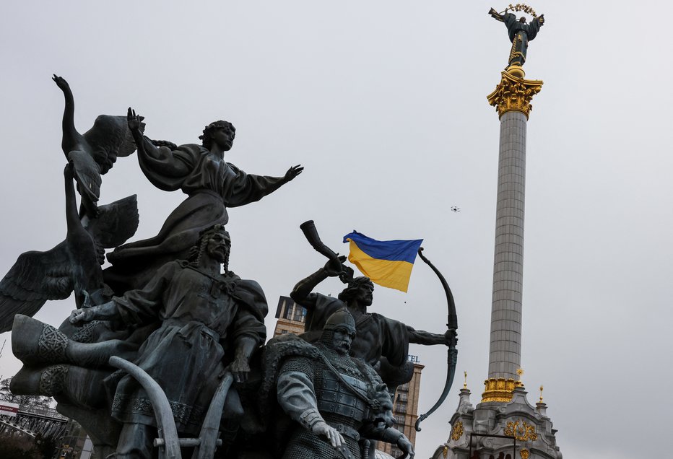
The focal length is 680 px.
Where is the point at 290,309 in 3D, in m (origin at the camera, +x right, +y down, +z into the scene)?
(-3.24, 5.69, 47.72)

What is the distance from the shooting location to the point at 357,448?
16.3ft

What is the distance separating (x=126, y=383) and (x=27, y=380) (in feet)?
2.64

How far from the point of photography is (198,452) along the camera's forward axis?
448 cm

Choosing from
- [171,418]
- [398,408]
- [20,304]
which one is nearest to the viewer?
[171,418]

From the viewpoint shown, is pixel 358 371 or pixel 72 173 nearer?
pixel 358 371

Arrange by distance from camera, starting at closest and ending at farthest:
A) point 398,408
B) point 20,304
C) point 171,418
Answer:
point 171,418
point 20,304
point 398,408

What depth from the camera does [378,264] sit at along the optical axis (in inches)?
345

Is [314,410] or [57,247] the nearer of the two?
[314,410]

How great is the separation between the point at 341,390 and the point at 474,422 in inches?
982

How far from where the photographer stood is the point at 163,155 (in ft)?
21.0

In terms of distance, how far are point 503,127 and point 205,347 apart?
33.2 meters

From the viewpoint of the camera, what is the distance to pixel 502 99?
36.5 metres

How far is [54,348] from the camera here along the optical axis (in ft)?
15.9

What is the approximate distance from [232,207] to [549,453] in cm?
2333

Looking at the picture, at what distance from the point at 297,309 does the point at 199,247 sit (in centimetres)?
3978

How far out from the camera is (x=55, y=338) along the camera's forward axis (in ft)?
16.0

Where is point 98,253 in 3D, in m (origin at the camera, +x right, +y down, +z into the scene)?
(-2.17, 0.22, 6.17)

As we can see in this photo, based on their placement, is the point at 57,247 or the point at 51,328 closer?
the point at 51,328

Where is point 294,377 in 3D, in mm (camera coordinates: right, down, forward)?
(-298, 1047, 4770)

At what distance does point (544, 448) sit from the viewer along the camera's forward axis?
1034 inches

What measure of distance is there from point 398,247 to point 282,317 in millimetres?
39711

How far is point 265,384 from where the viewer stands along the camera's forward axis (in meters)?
4.91
